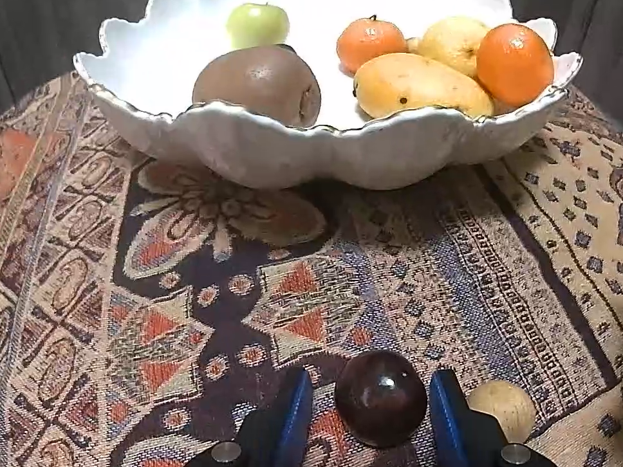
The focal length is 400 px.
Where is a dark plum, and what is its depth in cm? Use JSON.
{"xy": [380, 399], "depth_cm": 10.6}
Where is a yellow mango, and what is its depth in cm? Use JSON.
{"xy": [421, 86], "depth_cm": 17.8}
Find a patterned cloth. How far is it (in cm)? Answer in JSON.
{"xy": [54, 330], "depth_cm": 12.2}
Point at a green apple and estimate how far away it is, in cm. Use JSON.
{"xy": [258, 25], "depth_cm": 22.2}
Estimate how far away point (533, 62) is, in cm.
16.4
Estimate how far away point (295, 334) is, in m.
0.136
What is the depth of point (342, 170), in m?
0.138
